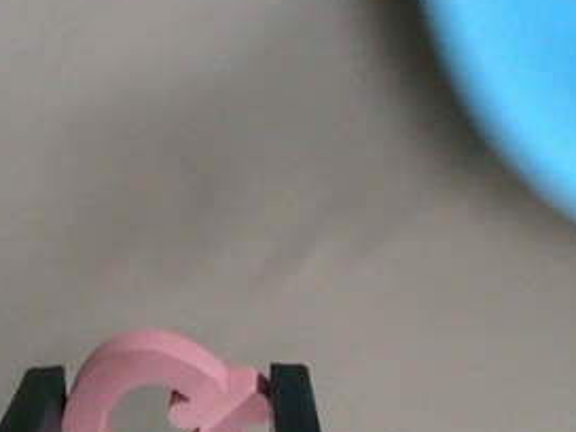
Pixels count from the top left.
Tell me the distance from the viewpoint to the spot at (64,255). 19.9cm.
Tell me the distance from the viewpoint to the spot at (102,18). 18.4cm.
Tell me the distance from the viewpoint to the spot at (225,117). 20.0cm.
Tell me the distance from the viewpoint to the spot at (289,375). 15.8cm.
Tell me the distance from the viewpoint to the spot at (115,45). 18.7cm.
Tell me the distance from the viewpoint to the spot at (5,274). 19.6cm.
